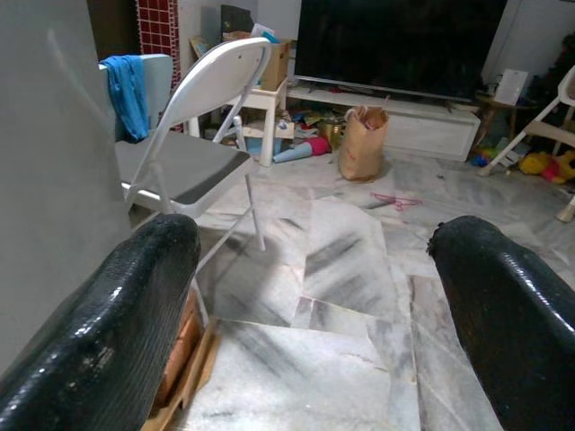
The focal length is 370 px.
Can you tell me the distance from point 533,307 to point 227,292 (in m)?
1.124

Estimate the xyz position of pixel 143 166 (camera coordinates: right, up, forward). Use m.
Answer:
(-0.309, 0.096, 0.780)

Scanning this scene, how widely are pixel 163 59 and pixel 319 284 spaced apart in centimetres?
88.5

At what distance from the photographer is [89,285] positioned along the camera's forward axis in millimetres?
67

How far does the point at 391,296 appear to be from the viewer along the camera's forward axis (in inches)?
47.21

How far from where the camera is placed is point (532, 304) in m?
0.064

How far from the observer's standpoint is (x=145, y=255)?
0.238ft

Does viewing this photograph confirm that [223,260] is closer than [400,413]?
No

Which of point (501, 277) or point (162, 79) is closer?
point (501, 277)

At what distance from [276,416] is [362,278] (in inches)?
22.00

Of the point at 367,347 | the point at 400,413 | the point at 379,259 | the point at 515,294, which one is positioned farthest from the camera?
the point at 379,259

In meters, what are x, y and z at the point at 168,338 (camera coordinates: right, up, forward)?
(-0.026, -0.027, 0.078)

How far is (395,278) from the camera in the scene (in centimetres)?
127.4

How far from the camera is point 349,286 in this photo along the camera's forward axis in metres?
1.215

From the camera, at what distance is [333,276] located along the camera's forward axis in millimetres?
1254

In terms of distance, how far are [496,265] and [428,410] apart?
989mm

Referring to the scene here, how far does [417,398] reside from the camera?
2.998 ft

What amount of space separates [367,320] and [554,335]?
1105mm

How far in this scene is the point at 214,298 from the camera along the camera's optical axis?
43.75 inches

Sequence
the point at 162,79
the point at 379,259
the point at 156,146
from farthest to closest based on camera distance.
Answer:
1. the point at 379,259
2. the point at 162,79
3. the point at 156,146

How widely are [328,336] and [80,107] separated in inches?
32.76

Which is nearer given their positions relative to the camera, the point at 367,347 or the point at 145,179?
the point at 145,179

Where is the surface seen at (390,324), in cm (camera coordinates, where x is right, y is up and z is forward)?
(31.0, -34.2, 110.0)
